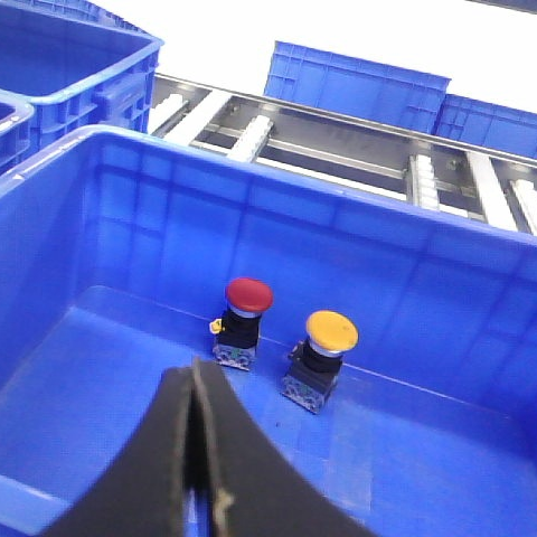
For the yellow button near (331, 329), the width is 3.7 cm.
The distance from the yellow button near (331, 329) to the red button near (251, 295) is 6.5 cm.
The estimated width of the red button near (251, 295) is 3.6 cm.
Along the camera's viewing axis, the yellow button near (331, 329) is 40.0 cm out.
